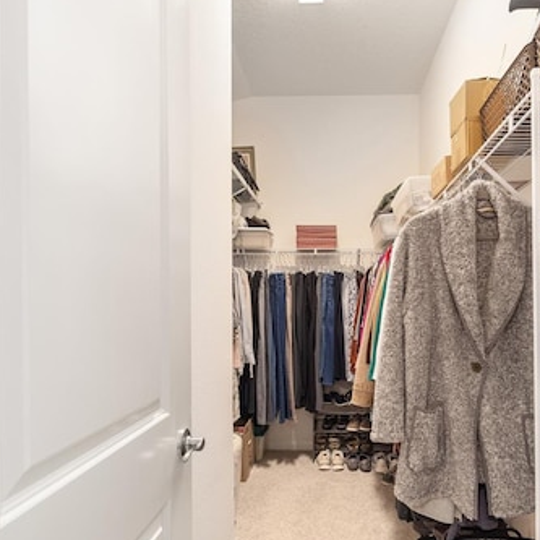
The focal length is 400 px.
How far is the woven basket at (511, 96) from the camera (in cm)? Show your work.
Edges: (535, 42), (482, 140)
Real span: about 33.4 cm
Span in the image = sqrt((535 - 482)^2 + (140 - 42)^2) = 111 px
Depth = focal length * real span / span in the image = 400 * 33.4 / 111 = 120.4 cm
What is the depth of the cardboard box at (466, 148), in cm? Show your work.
Edges: (464, 120), (464, 166)
Real span: about 17.0 cm
Span in the image = 166 - 120 = 46 px
Depth = focal length * real span / span in the image = 400 * 17.0 / 46 = 147.8 cm
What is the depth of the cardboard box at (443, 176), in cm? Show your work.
Edges: (452, 158), (431, 192)
Real span: about 18.0 cm
Span in the image = sqrt((452 - 431)^2 + (192 - 158)^2) = 40 px
Depth = focal length * real span / span in the image = 400 * 18.0 / 40 = 180.0 cm
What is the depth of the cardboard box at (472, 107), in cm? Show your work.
Edges: (482, 77), (450, 137)
Real span: about 24.8 cm
Span in the image = sqrt((482 - 450)^2 + (137 - 77)^2) = 68 px
Depth = focal length * real span / span in the image = 400 * 24.8 / 68 = 145.9 cm
